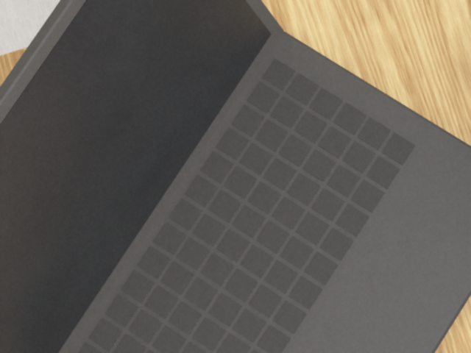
- Euclidean distance pixel column 48, row 176 to pixel column 324, row 260 (mm): 197
- true distance pixel column 274, row 301 to pixel column 349, row 195 (mm): 86
- pixel column 324, row 260 depth (from camera) (mm): 744
- camera range to pixel column 349, row 195 (mm): 751
